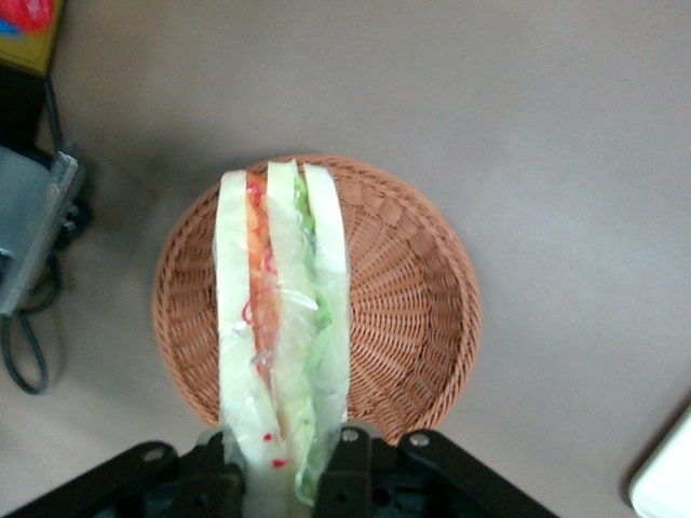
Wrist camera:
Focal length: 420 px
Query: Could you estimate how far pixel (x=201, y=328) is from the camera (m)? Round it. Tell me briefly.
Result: That's 0.41 m.
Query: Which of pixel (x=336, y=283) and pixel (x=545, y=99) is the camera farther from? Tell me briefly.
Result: Pixel (x=545, y=99), it's more distant.
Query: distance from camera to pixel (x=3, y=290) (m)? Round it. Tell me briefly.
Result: Close to 0.36 m.
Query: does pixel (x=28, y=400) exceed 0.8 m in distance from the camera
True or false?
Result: false
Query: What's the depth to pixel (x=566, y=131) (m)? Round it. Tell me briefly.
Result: About 0.38 m from the camera.
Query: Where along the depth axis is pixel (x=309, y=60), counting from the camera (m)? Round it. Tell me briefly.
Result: I'd estimate 0.38 m.
